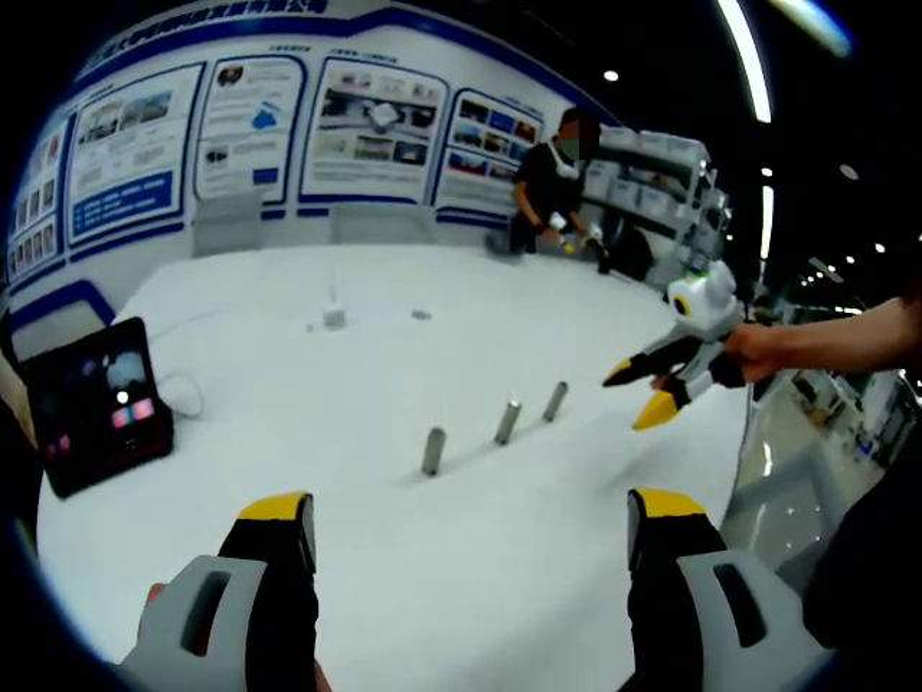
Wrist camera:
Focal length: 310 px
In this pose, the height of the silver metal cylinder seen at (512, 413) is 53 millimeters.
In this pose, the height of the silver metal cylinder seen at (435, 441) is 55 millimeters.
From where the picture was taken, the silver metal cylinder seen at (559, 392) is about 359 millimeters away.
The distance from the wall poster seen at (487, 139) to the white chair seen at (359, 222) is 1767 millimeters.
